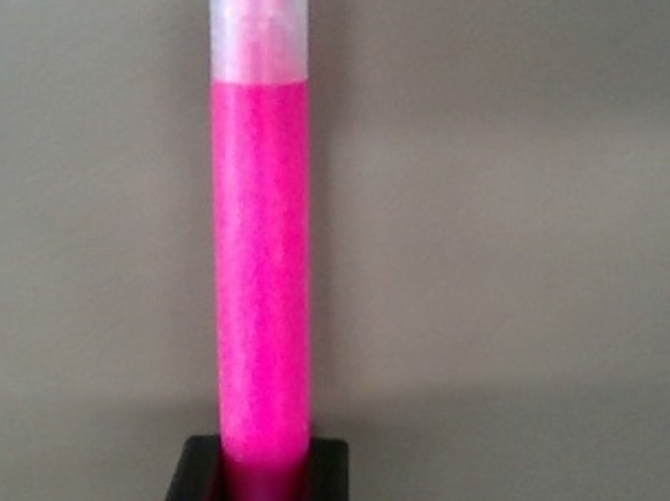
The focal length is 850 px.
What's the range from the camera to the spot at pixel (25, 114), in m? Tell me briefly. About 0.150 m.
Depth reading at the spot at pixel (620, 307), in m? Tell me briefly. The camera is 0.151 m from the spot at pixel (620, 307).
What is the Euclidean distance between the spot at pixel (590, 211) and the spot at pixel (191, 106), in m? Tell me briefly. ~0.071 m
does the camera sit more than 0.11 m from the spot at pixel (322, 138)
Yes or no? yes
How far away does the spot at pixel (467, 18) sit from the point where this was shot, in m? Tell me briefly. That's 0.136 m.
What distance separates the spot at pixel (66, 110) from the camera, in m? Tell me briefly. 0.148 m, roughly.
